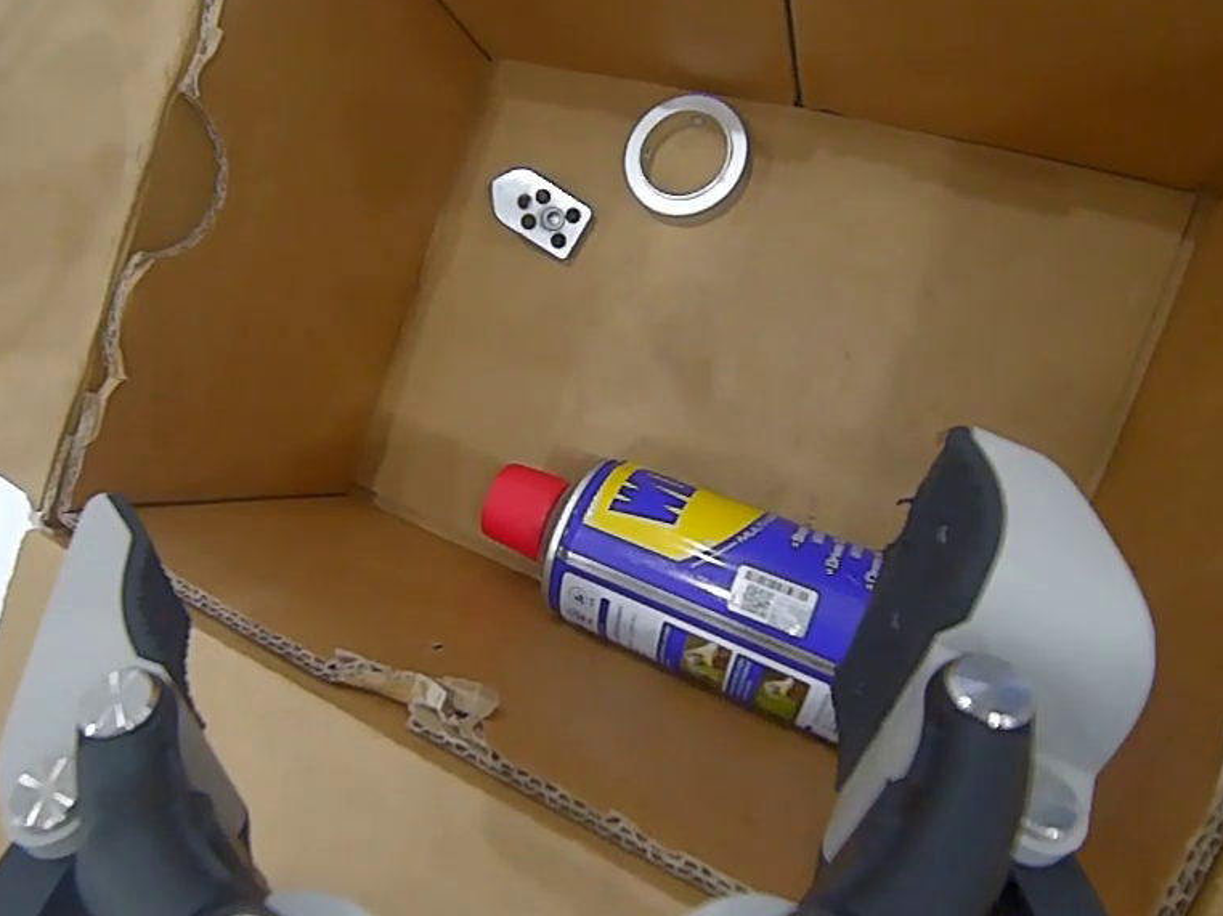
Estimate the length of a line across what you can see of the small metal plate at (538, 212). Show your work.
True size ≈ 4.4 cm
Edges: (491, 181), (579, 237)
Size in the image = √((579 - 491)² + (237 - 181)²) = 104 px
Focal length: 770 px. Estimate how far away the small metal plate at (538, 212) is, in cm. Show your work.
Depth = focal length × true size / size in the image = 770 × 4.4 / 104 = 32.6 cm
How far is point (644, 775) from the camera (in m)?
0.193
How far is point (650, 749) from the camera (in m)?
0.208
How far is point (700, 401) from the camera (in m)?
0.312
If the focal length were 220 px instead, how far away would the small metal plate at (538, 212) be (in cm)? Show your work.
Depth = focal length × true size / size in the image = 220 × 4.4 / 104 = 9.3 cm
